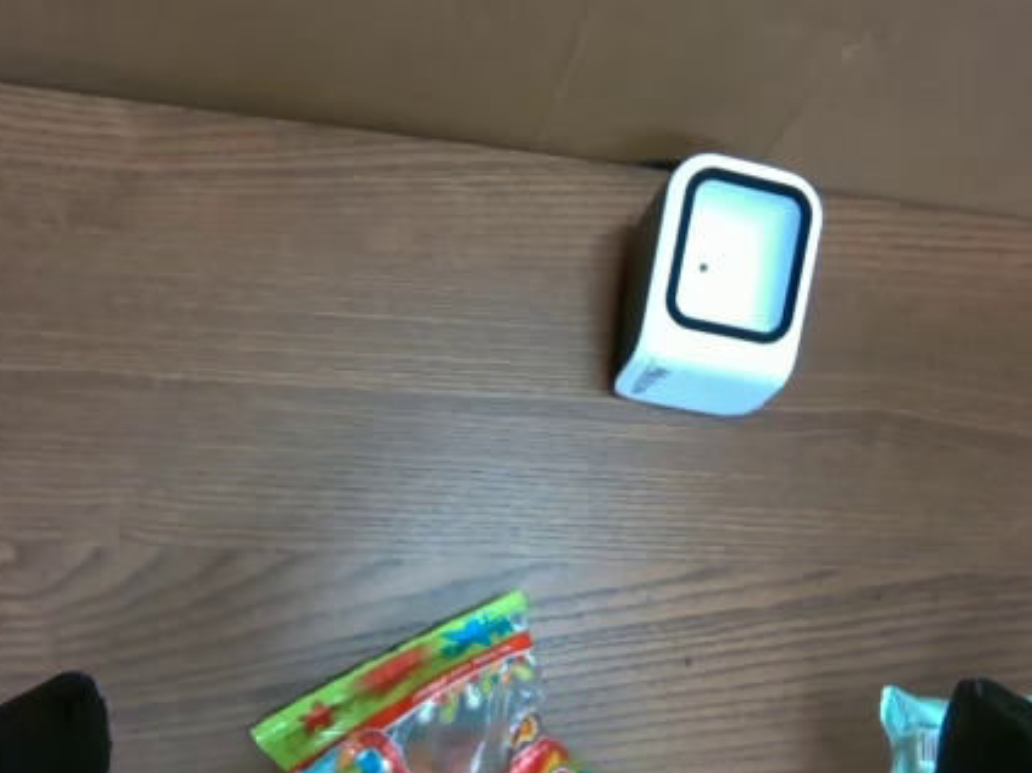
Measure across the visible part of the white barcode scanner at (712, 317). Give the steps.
Physical size ≈ 13.8 cm
Edges: (695, 411), (741, 162)
Apparent size = √((741 − 695)² + (411 − 162)²) = 253 px
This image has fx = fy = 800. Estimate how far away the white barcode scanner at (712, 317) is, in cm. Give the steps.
Distance from the camera = focal length × physical size / apparent size = 800 × 13.8 / 253 = 43.6 cm
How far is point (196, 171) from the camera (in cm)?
44.7
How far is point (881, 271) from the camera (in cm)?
52.9
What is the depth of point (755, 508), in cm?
46.7
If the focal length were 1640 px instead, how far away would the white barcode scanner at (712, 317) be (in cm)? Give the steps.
Distance from the camera = focal length × physical size / apparent size = 1640 × 13.8 / 253 = 89.5 cm
